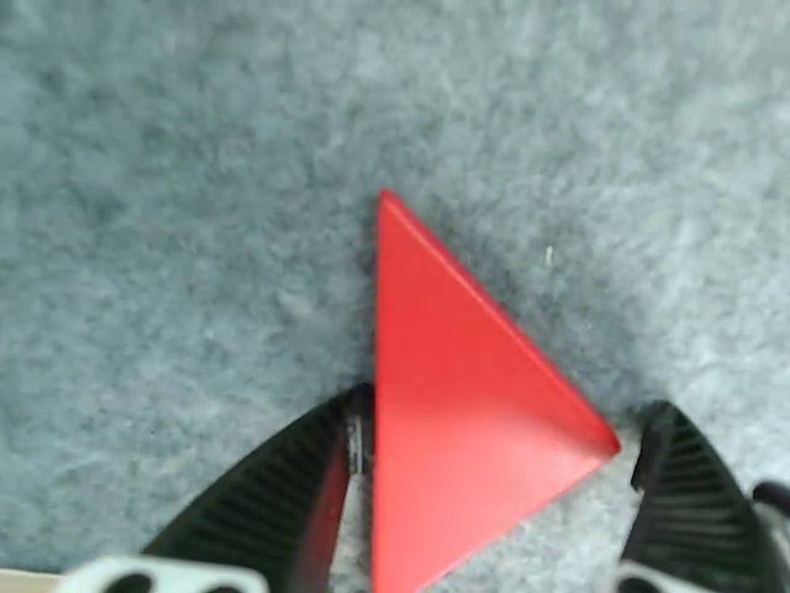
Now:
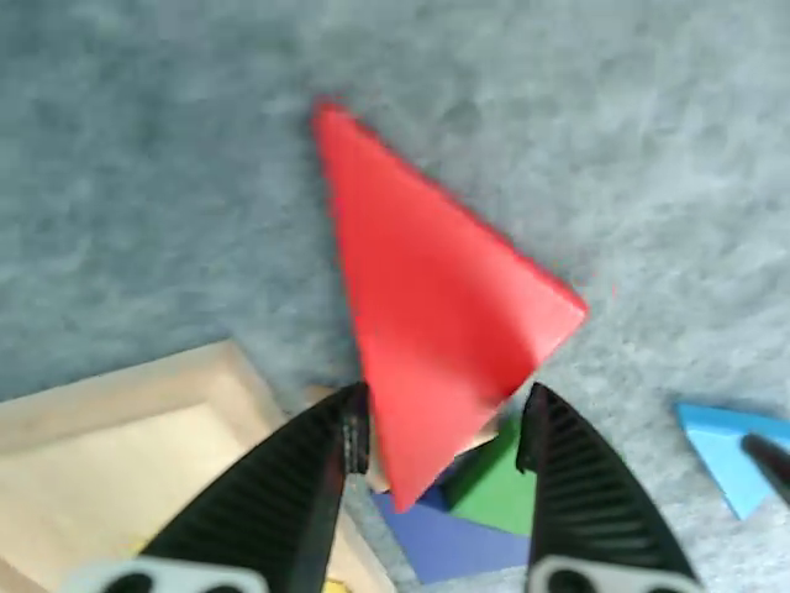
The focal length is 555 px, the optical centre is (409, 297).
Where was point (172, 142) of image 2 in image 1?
[309, 395]
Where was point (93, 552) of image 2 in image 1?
out of view
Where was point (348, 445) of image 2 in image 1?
on the gripper
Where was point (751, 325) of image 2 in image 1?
out of view
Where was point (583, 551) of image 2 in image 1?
on the gripper
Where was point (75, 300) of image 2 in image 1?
[149, 494]
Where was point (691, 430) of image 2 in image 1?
out of view
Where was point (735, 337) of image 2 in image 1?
out of view
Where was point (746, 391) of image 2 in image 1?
out of view
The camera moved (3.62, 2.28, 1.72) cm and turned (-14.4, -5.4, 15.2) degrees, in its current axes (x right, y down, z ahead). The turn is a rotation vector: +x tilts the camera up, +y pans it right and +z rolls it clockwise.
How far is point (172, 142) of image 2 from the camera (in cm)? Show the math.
In image 1: (309, 395)
Lens distortion: small
Corrected for the turn = (309, 395) rotated by (14.4, 5.4, -15.2) degrees = (373, 271)
Shift in x = 373 - 172 = 201 px
Pixels from centre = 373 - 409 = -36 px
Depth = (focal length × move right - pixels from centre × move ahead) / shift = (555 × 3.62 - (-36) × 1.72) / 201 = (2009.1 - (-61.92)) / 201 = 2071.02 / 201 = 10.3 cm
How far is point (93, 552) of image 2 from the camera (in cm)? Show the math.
In image 1: out of view, so can't triangulate
Estimated depth ≈ 17.5 cm
